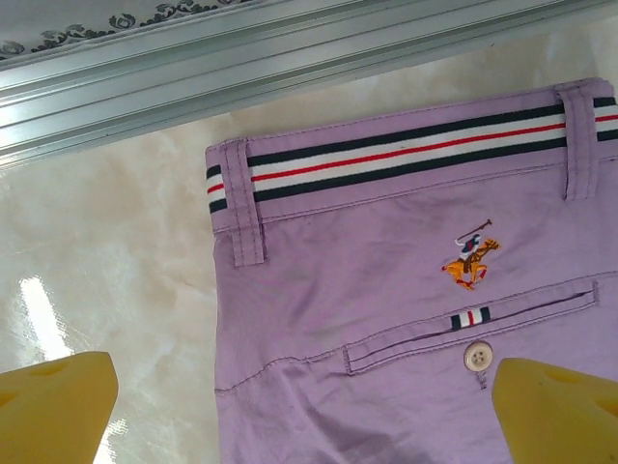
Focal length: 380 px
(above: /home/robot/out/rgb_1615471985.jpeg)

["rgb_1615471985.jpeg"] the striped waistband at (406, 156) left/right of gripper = right
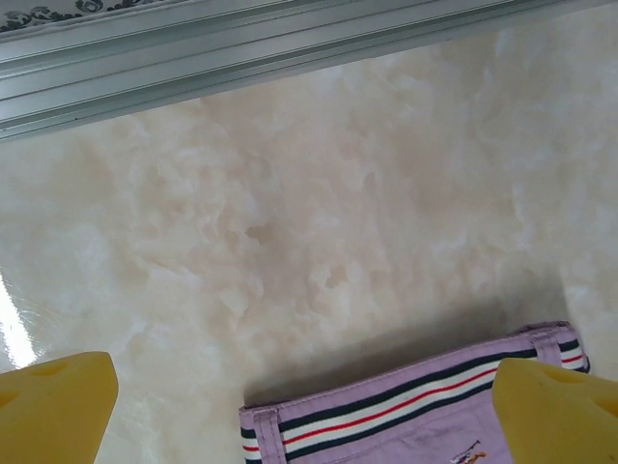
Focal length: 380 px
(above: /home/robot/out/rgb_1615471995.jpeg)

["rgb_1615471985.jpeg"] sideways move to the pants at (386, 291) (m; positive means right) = +0.042
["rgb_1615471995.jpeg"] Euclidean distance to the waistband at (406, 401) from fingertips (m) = 0.131
